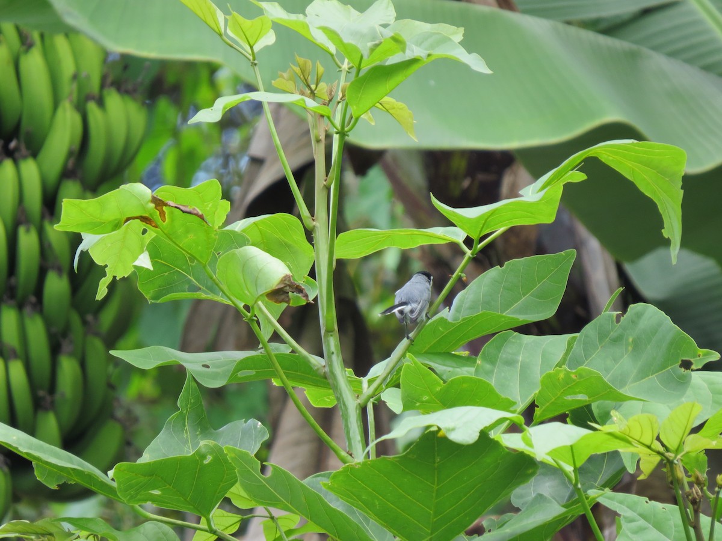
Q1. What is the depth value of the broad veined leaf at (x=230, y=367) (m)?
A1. Looks like 1.280 m.

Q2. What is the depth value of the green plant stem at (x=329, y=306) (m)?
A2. Looks like 1.186 m.

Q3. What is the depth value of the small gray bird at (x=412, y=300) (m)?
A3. Looks like 1.312 m.

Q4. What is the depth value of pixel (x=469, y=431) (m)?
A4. Looks like 0.950 m.

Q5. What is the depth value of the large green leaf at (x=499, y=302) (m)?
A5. Looks like 1.284 m.

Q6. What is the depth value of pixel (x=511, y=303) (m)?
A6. Looks like 1.276 m.

